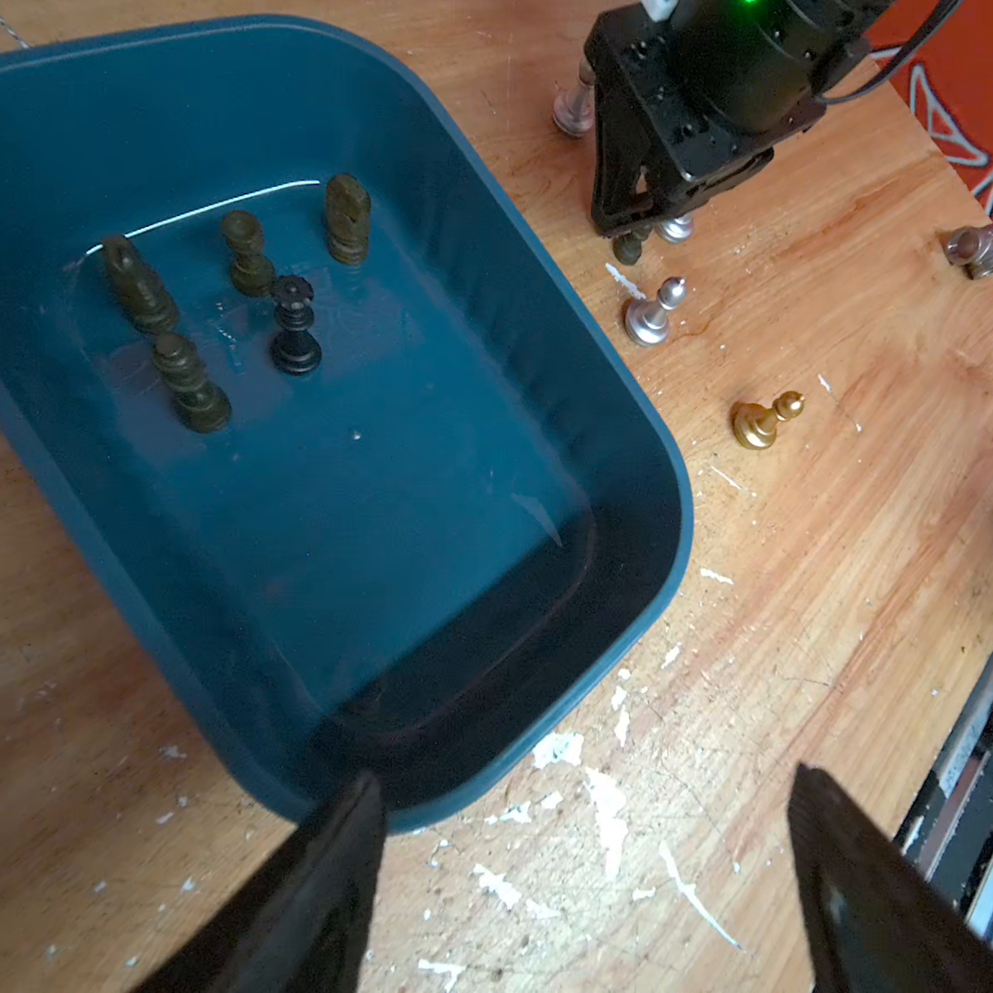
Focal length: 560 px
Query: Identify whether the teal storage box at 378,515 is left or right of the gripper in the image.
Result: left
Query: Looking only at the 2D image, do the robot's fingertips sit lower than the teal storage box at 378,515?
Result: yes
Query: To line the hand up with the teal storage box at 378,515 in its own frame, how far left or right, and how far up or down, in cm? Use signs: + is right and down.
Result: [-8.0, 2.4]
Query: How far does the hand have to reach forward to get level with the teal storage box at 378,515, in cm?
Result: 13.2
